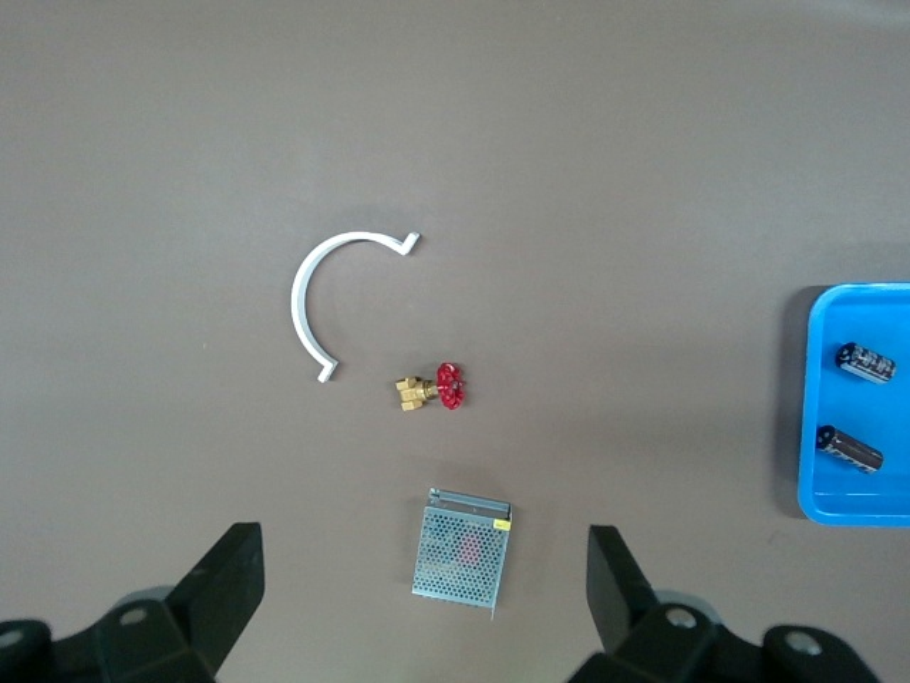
What is the depth gap between the gripper fingertips and the red valve wheel, along the approach direction only in m? Answer in JSON. -> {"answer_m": 0.434}
Is the closest approach of the TCP's axis to the red valve wheel within 0.03 m? Answer in JSON. -> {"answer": true}
